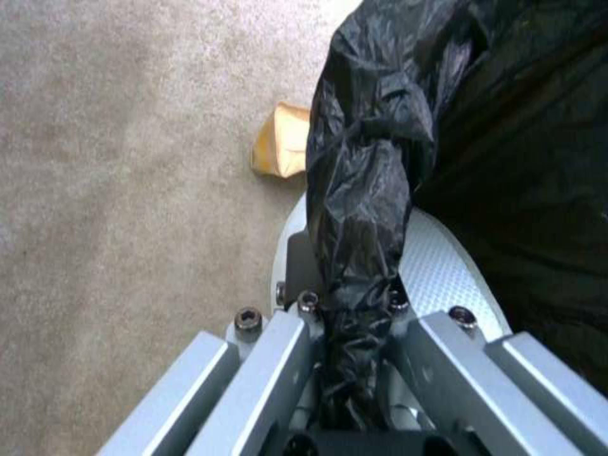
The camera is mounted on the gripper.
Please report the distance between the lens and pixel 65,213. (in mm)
Roughly 404 millimetres
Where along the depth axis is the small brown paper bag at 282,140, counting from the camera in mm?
Roughly 468 millimetres
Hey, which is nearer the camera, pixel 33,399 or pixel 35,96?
Pixel 33,399
